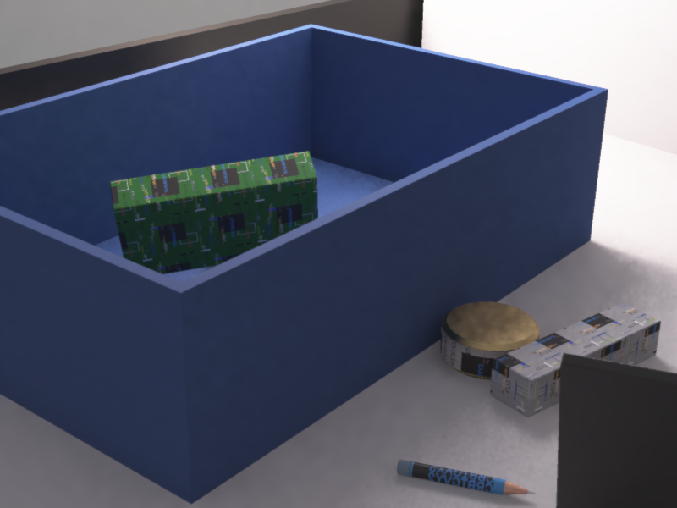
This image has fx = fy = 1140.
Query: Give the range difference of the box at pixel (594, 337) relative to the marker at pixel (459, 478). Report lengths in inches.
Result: 5.5 inches farther.
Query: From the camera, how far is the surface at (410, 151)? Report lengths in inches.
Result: 52.9 inches.
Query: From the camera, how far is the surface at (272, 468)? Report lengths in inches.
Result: Somewhere near 33.7 inches.
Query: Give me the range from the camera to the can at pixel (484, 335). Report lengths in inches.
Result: Somewhere near 38.3 inches.
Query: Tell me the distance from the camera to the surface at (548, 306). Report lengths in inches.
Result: It's roughly 43.2 inches from the lens.
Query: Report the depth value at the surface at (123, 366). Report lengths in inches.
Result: It's about 32.0 inches away.
